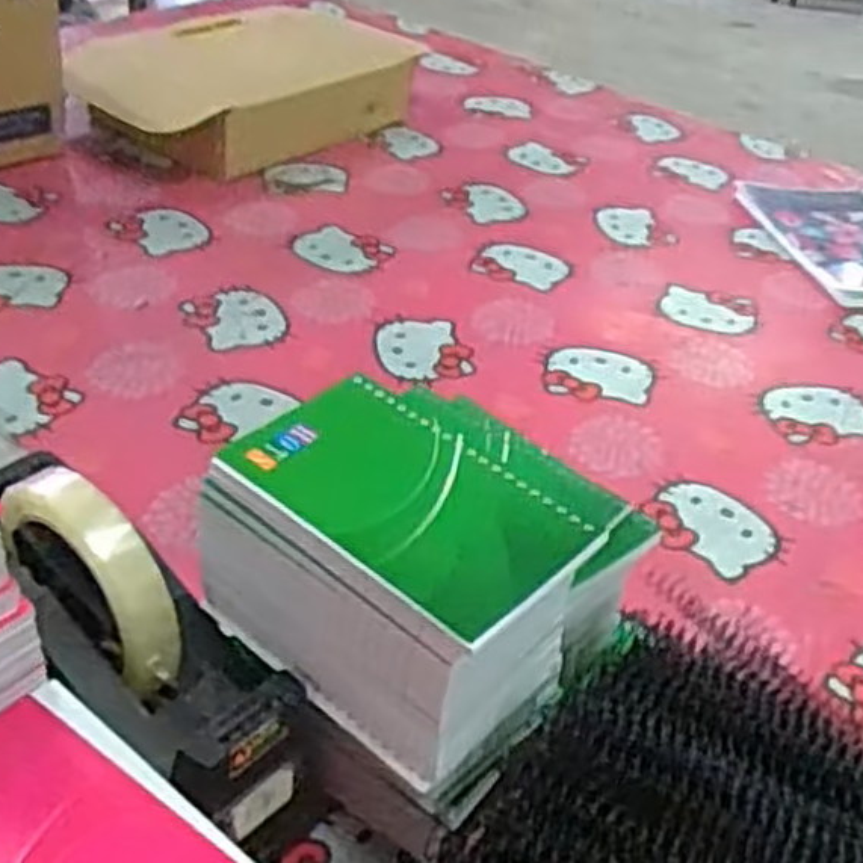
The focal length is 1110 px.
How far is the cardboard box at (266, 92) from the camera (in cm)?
114.2
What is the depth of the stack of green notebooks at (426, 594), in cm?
45.0
